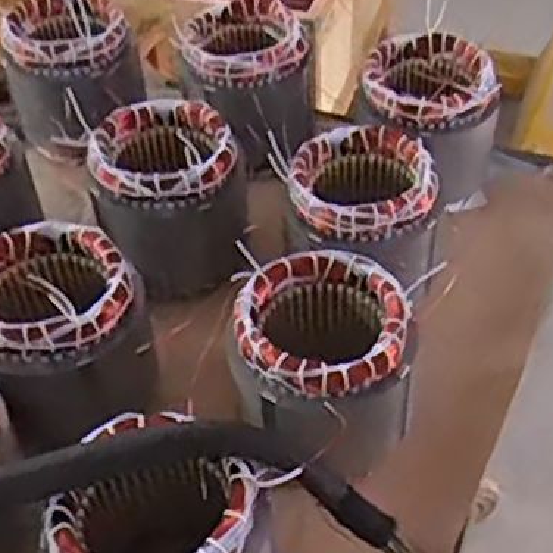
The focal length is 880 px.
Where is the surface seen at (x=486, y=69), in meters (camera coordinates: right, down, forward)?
(0.233, -0.229, 0.980)

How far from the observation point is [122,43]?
1.082m

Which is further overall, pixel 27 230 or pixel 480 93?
pixel 480 93

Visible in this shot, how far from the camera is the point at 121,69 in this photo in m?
1.096

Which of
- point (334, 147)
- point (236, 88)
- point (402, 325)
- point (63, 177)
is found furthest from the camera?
point (63, 177)

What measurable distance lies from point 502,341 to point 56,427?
0.433 metres

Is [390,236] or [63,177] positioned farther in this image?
[63,177]

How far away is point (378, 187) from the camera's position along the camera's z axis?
3.063 ft

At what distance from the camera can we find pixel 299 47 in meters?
1.042

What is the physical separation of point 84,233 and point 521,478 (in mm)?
1284

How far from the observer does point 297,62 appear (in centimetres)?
104.7

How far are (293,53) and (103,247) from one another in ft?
1.249

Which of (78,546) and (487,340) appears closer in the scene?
(78,546)

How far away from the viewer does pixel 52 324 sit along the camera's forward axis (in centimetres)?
71.6

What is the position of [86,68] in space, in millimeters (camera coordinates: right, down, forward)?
(-221, -242, 1062)

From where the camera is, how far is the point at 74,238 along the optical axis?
0.808 meters

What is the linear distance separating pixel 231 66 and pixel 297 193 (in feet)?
0.796

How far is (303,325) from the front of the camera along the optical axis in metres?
0.798

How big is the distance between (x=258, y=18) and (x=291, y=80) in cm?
10.4

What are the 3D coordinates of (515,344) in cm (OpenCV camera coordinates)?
(24.2, 6.9, 87.5)

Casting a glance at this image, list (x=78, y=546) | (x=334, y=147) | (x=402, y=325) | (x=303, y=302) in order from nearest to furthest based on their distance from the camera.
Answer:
(x=78, y=546), (x=402, y=325), (x=303, y=302), (x=334, y=147)

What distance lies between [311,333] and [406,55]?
16.78 inches

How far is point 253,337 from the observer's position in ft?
2.291
